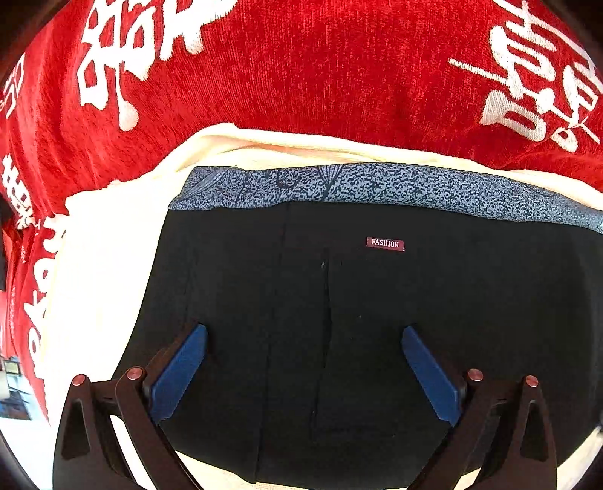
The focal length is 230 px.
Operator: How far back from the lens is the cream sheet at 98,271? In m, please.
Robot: 0.174 meters
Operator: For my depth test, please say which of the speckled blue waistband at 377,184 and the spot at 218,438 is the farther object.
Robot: the speckled blue waistband at 377,184
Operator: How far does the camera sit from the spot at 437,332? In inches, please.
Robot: 4.3 inches
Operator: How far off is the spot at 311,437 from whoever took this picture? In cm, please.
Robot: 9.3 centimeters
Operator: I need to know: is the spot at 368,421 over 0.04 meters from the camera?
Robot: yep
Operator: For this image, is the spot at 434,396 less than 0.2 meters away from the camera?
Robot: yep
